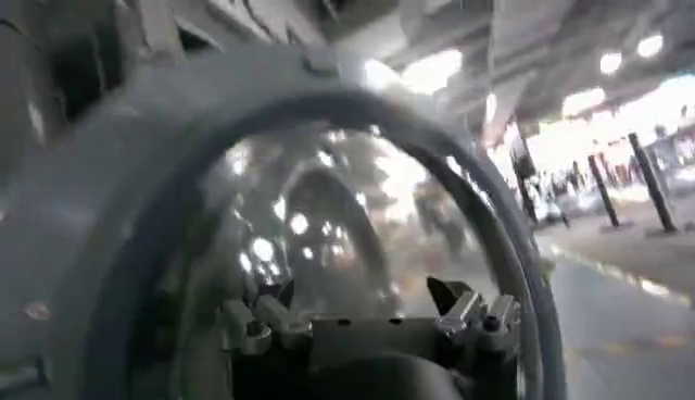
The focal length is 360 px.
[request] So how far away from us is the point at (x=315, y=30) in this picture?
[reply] 4.902 m.
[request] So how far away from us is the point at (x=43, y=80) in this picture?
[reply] 0.302 m.
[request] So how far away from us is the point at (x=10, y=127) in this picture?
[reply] 0.266 m.
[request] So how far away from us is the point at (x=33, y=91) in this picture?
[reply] 0.288 m.
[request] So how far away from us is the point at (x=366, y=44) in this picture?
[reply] 5.550 m.
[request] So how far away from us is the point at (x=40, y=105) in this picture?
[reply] 0.289 m.
